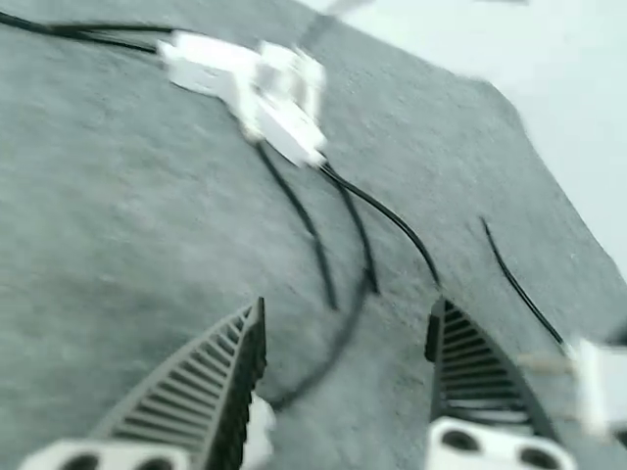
Point <468, 347> is at a depth of 9.9 cm.
The estimated depth of point <447, 341> from the camera is 10.3 cm.
Measured point to point, point <447, 341> and point <158, 405> are 6.4 cm apart.
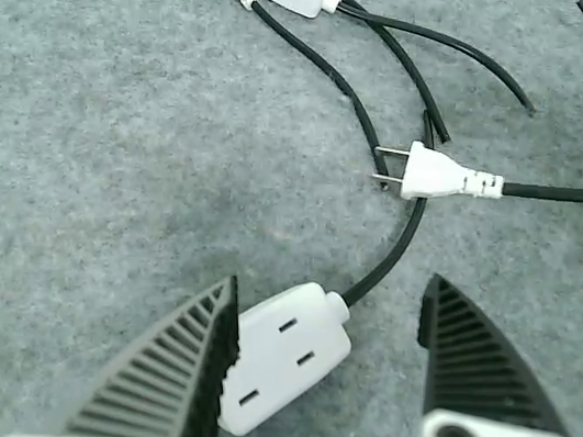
Point <392, 289> is at a depth of 19.1 cm.
The estimated depth of point <63, 389> from the camera is 15.3 cm.
Measured point to point, point <392, 65> and point <392, 289> are 10.0 cm apart.
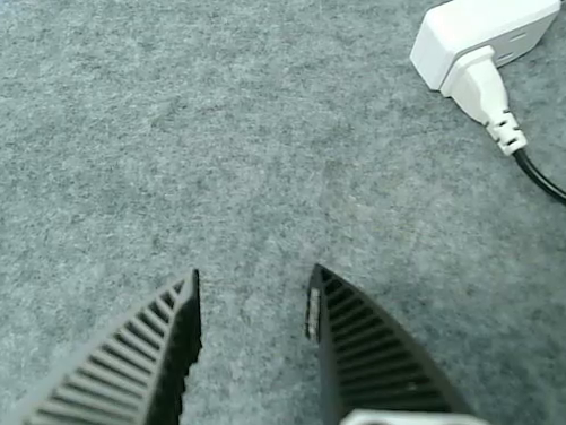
Point <525, 267> is at a depth of 19.0 cm.
The estimated depth of point <496, 40> from the camera is 19.4 cm.
Measured point to point, point <496, 40> and point <269, 240> are 11.2 cm apart.
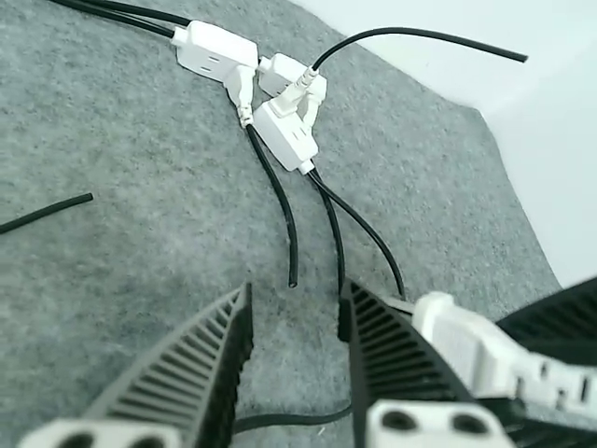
Point <176, 414> is at a depth of 7.8 cm.
The estimated depth of point <271, 91> from the camera is 24.7 cm.
Measured point to point, point <271, 91> and point <151, 86> are 7.4 cm apart.
